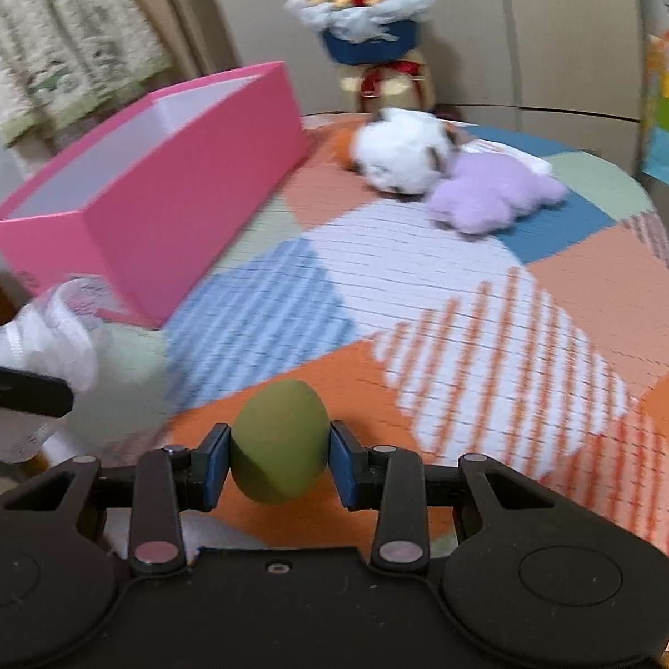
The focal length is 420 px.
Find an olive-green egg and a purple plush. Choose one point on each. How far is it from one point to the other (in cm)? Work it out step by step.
Olive-green egg: pixel (282, 429), depth: about 12.4 cm
Purple plush: pixel (486, 191), depth: about 25.2 cm
Gap in the image plane: about 19.6 cm
Depth gap = 25.2 - 12.4 = 12.8 cm
Distance = sqrt(gap in the image plane^2 + depth gap^2) = sqrt(19.6^2 + 12.8^2) = 23.4 cm
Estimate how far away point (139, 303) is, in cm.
27.3
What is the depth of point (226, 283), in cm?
30.8
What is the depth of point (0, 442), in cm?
15.8
